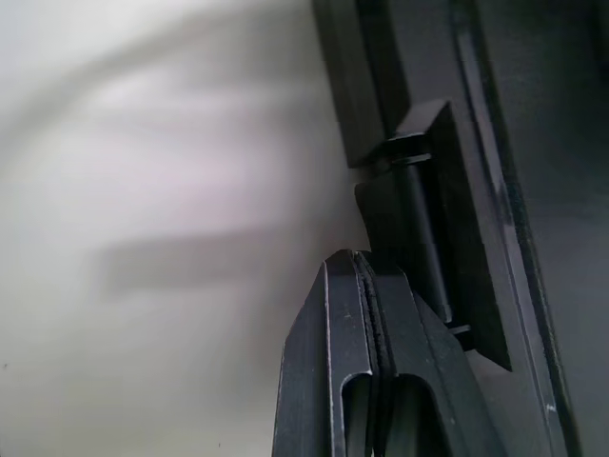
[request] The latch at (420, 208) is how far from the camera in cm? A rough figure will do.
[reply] 8 cm
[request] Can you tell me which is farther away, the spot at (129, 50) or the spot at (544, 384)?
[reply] the spot at (129, 50)
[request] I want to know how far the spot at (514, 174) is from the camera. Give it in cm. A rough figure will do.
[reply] 8 cm
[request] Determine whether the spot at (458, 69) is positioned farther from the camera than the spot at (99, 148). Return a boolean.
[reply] false
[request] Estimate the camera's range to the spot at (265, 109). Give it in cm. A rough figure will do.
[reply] 10 cm
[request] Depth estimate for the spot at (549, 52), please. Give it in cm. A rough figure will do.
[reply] 8 cm
